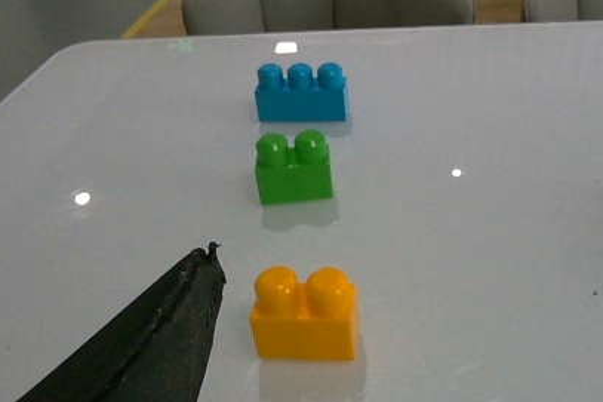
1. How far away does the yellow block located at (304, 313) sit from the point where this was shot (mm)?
367 millimeters.
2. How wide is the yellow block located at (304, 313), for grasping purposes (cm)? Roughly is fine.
7 centimeters.
